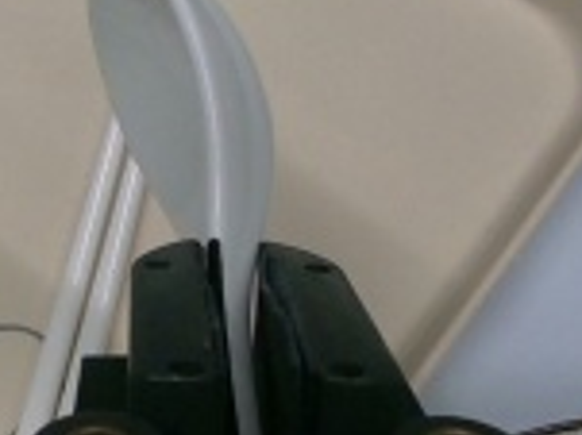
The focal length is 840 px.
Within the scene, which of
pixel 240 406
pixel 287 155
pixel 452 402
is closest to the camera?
pixel 240 406

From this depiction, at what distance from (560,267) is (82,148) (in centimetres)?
12.0

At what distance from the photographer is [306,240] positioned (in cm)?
20.5

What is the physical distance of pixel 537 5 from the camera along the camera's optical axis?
0.24m

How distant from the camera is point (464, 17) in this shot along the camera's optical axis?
0.24 m

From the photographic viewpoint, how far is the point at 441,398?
0.19m

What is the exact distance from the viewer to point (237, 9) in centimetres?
23.4

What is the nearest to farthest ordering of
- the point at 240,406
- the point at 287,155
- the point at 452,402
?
the point at 240,406, the point at 452,402, the point at 287,155

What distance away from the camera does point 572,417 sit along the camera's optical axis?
194 millimetres

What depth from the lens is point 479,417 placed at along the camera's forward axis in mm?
191

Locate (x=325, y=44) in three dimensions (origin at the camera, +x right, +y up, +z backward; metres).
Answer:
(0.008, 0.046, -0.232)

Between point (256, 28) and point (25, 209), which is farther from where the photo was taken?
point (256, 28)

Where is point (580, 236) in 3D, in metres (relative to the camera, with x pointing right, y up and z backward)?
(0.068, -0.005, -0.215)

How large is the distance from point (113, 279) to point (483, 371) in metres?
0.09

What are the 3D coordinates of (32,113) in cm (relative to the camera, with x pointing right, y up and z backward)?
(-6.7, 2.7, -21.3)

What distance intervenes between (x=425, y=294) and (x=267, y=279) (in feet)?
0.35

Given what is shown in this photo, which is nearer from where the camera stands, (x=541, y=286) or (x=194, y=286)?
(x=194, y=286)

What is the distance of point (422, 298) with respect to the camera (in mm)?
201

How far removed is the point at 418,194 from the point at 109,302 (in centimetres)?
8.0

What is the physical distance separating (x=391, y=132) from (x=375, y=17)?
0.04m

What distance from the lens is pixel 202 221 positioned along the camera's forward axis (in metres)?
0.12

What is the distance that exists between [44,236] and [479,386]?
0.351 feet
